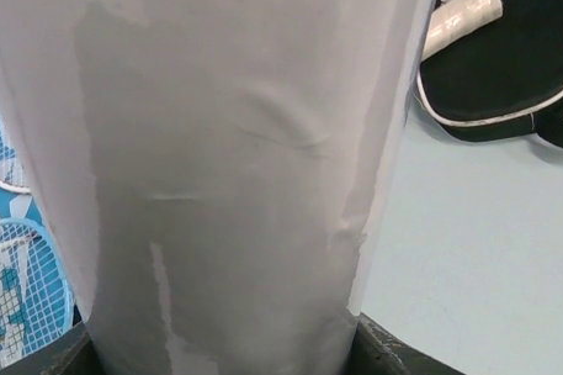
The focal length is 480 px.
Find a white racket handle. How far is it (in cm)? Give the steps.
Pixel: (476, 8)
Opposite edges: (448, 2), (466, 34)
Apparent span = √((466 − 448)² + (34 − 2)²) = 37 px
Real span ≈ 2.6 cm
Distance from the camera = focal length × real span / apparent span = 480 × 2.6 / 37 = 33.7 cm
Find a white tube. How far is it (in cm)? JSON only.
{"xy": [205, 110], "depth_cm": 6.6}
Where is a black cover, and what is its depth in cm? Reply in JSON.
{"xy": [520, 61], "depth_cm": 32.3}
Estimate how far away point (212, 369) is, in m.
0.100
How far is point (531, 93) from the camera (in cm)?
31.4
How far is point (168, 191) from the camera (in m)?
0.074
